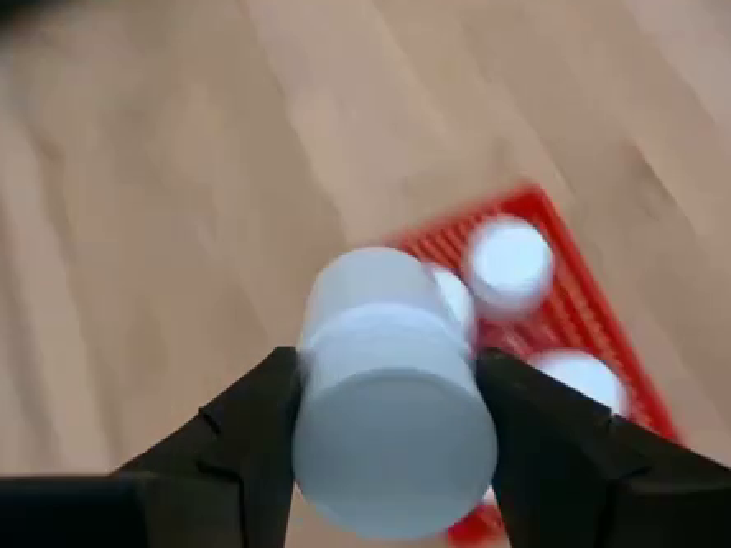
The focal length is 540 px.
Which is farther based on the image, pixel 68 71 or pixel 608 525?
pixel 68 71

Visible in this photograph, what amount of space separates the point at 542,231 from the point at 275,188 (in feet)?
0.606

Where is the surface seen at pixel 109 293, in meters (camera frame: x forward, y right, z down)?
(0.371, -0.184, 0.014)

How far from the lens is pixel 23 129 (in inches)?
16.90

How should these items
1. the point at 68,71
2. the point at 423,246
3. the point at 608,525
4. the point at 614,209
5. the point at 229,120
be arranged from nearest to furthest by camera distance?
the point at 608,525, the point at 423,246, the point at 614,209, the point at 229,120, the point at 68,71

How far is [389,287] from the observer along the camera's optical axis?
0.117 metres

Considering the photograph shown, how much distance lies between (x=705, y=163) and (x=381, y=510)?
33.2 centimetres

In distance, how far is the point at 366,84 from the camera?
0.389 m

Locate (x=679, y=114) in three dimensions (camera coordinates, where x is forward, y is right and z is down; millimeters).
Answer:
(346, 196, -100)

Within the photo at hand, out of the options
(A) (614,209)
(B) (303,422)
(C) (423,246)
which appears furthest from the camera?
(A) (614,209)

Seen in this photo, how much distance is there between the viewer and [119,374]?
0.352m

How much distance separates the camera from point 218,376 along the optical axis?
0.341 meters

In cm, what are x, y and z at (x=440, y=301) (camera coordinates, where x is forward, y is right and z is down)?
(12.0, 1.6, 0.6)

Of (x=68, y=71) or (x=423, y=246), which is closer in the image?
(x=423, y=246)

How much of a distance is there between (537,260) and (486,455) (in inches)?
7.11

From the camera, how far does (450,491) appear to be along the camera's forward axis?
0.094m

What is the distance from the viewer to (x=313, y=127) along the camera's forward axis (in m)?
0.385

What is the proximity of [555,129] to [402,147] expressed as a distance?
0.100m

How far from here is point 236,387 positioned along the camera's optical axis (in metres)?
0.083

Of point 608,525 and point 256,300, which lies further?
point 256,300

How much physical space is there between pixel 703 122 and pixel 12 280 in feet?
1.609

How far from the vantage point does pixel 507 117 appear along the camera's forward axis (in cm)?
36.4

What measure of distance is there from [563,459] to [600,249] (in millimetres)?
285
